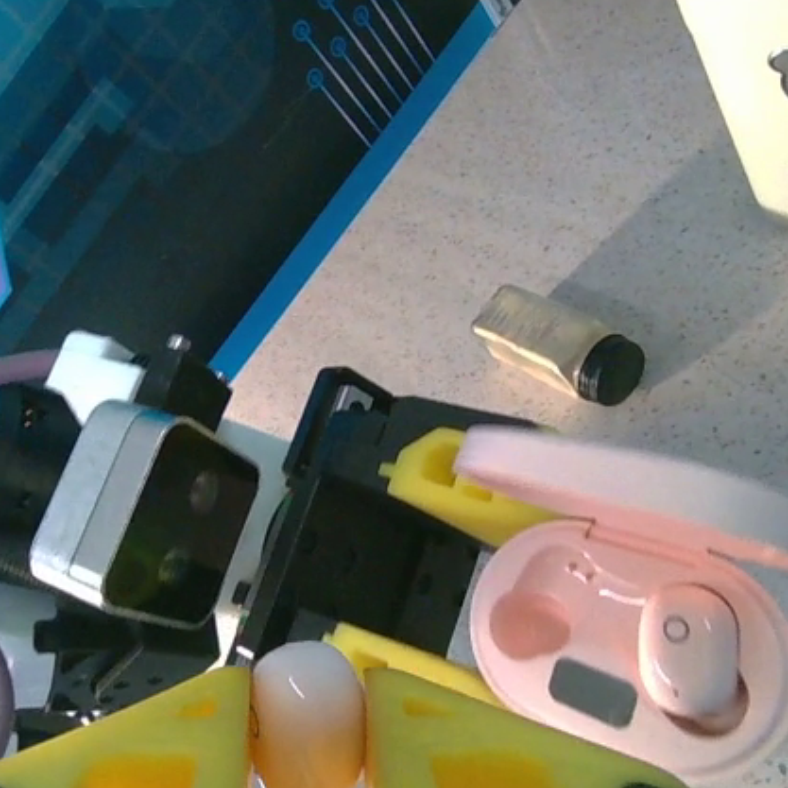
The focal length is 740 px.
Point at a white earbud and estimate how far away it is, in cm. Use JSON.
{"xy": [688, 624], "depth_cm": 12.2}
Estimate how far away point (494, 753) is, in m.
0.070
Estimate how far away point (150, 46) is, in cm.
61.9
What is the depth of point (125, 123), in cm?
63.5
